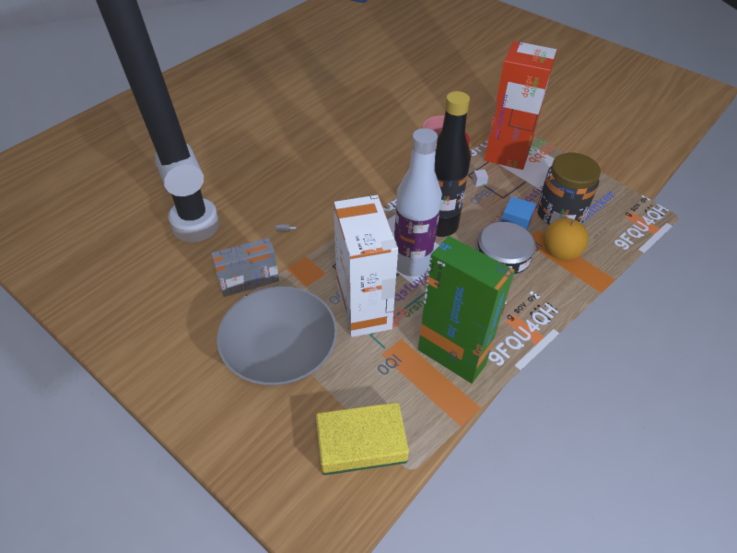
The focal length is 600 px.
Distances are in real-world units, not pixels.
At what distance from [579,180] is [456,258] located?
1.103 feet

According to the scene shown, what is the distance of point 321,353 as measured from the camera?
0.78 meters

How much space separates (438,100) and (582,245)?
467 mm

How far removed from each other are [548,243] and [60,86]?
2425mm

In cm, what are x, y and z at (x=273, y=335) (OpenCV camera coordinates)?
(-13.0, 8.0, 81.1)

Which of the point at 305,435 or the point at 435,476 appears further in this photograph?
the point at 435,476

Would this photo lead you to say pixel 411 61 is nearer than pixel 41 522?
Yes

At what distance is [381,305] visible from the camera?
776mm

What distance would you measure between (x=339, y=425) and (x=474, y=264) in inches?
9.62

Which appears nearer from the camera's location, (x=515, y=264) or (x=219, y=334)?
(x=219, y=334)

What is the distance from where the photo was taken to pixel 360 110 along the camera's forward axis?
116.0 cm

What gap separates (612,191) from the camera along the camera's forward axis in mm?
1015

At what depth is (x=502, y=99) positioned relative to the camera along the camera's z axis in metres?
0.96

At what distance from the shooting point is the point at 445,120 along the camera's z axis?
2.637 feet

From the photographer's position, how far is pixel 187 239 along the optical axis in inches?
36.09

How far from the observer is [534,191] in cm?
101.3

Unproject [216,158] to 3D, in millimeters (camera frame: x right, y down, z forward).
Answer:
(-270, -208, 1058)
